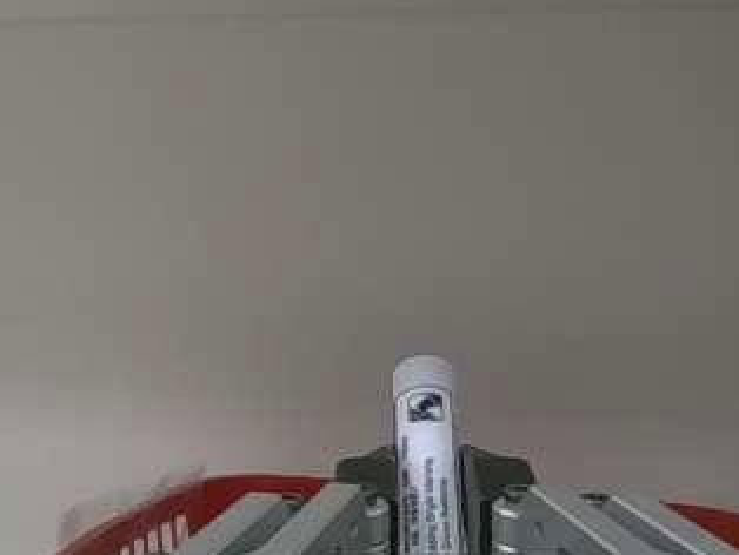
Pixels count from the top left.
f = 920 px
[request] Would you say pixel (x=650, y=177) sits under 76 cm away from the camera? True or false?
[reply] True
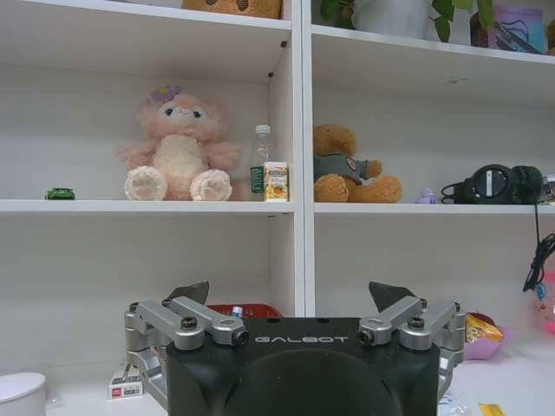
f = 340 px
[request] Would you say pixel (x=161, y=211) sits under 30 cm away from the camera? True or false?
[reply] False
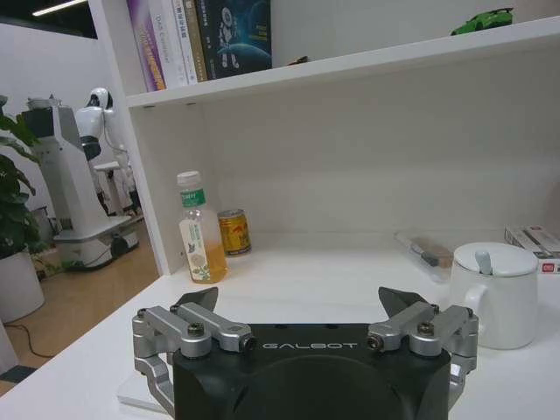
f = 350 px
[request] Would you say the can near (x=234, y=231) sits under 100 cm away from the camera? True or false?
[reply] True
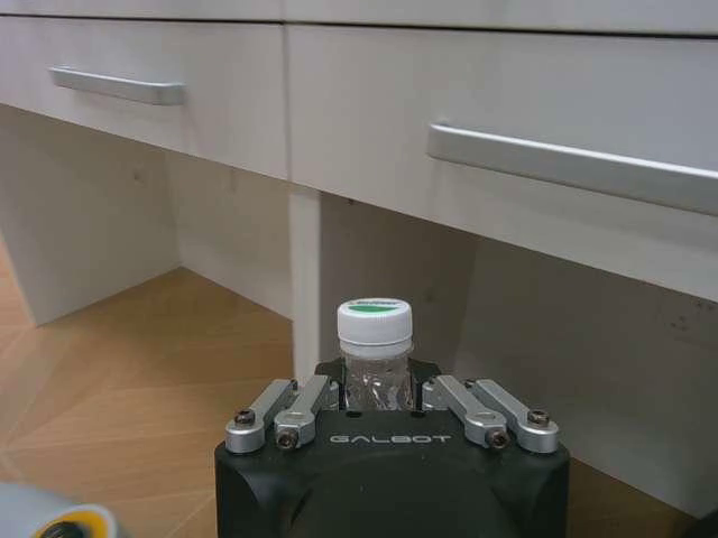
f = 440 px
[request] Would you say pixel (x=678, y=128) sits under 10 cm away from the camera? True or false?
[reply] False
